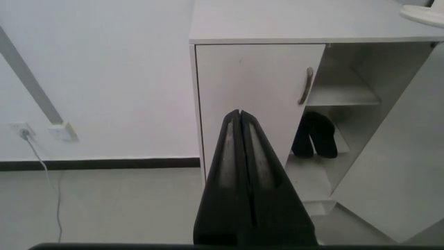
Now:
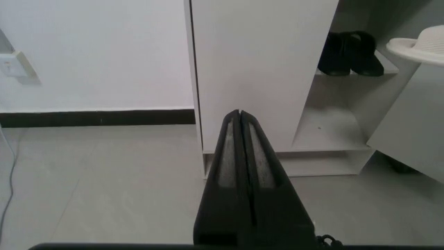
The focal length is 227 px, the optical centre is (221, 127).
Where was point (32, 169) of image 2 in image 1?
[74, 207]
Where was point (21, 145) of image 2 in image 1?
[62, 186]
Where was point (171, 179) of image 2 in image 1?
[183, 217]
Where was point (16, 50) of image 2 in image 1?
[65, 121]
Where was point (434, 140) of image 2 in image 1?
[371, 204]
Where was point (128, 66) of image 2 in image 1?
[149, 131]
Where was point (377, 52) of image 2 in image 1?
[337, 131]
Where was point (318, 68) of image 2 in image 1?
[292, 150]
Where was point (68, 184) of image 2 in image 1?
[103, 221]
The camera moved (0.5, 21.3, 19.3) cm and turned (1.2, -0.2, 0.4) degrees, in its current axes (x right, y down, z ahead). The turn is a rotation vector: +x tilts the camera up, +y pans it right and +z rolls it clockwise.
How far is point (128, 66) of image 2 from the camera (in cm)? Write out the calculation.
Match in image 1: (149, 131)
Lens distortion: small
With the camera's turn undone = (149, 131) rotated by (-1.2, 0.2, -0.4) degrees = (150, 136)
Disparity in y = 136 − 66 = 70 px
Pixels from centre = 136 − 127 = 9 px
Depth = (focal length × move down − pixels from centre × move ahead) / disparity = (227 × 21.3 − 9 × 19.3) / 70 = (4835.1 − 173.7) / 70 = 4661.4 / 70 = 66.6 cm
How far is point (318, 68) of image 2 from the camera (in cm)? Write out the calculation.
Match in image 1: (292, 150)
Lens distortion: small
With the camera's turn undone = (292, 150) rotated by (-1.2, 0.2, -0.4) degrees = (293, 154)
Disparity in y = 154 − 68 = 86 px
Pixels from centre = 154 − 127 = 27 px
Depth = (focal length × move down − pixels from centre × move ahead) / disparity = (227 × 21.3 − 27 × 19.3) / 86 = (4835.1 − 521.1) / 86 = 4314 / 86 = 50.2 cm
